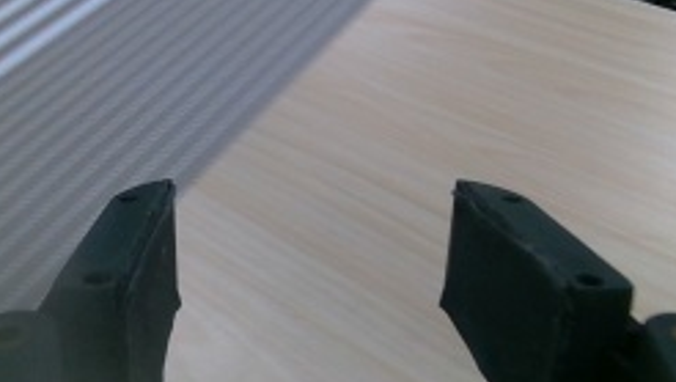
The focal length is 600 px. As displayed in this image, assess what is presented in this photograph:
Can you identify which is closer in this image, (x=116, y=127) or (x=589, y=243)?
(x=589, y=243)

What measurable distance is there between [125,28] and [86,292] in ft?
1.120

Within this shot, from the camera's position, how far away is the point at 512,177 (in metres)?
0.310

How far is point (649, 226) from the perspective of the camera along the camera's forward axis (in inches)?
11.69

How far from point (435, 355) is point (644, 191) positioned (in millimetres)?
142

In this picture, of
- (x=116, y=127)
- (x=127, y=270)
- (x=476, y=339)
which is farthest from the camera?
(x=116, y=127)

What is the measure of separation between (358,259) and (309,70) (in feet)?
0.434

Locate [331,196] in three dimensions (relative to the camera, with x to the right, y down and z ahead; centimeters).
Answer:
(-0.4, 0.3, 29.5)

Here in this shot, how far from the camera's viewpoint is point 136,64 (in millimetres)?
348

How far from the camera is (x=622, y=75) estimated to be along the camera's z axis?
1.193 ft

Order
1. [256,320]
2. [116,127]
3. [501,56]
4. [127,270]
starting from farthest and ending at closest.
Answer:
[501,56]
[116,127]
[256,320]
[127,270]

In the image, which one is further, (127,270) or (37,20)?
(37,20)

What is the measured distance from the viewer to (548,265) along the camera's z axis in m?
0.078

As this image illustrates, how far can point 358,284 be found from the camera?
0.873 feet

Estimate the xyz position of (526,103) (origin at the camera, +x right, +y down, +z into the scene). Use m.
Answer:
(0.102, -0.049, 0.345)

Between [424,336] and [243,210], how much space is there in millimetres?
102

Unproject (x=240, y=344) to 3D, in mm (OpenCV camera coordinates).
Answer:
(-41, 64, 244)

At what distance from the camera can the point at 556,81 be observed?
35.8 centimetres

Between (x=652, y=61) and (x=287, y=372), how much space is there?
28.4 cm

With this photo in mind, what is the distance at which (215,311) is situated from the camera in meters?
0.252

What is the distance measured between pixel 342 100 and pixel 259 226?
0.097 meters

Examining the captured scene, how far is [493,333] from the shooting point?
0.295 feet
